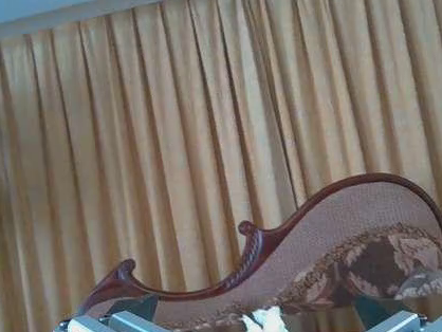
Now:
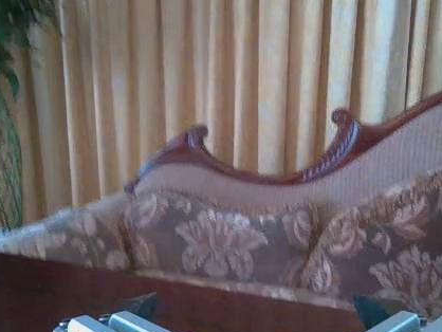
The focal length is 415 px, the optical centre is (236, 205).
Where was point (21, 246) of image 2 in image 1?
out of view
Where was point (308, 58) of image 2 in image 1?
[210, 189]
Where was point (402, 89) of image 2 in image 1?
[291, 199]
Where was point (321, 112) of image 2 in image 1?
[232, 230]
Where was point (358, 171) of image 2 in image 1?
[271, 268]
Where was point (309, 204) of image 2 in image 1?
[237, 306]
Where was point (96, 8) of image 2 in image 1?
[15, 179]
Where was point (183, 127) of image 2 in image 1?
[111, 267]
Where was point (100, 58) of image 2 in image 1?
[23, 221]
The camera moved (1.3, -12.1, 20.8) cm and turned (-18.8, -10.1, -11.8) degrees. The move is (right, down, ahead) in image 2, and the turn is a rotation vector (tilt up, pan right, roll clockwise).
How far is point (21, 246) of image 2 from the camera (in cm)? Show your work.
Same point in image 1: out of view, so can't triangulate
Depth by eye ≈ 118.6 cm
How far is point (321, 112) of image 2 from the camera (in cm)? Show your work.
Same point in image 1: (232, 230)
Lens distortion: small
Without the rotation = (232, 230) rotated by (18.8, 10.1, 11.8) degrees = (316, 98)
Parallax in y = 98 - 112 = -14 px
Pixels from centre = 98 - 205 = -107 px
Depth = (focal length · move down - pixels from centre · move ahead) / parallax = (415 · (-12.1) - (-107) · 20.8) / (-14) = (-5021.5 - (-2225.6)) / (-14) = -2795.9 / (-14) = 199.7 cm
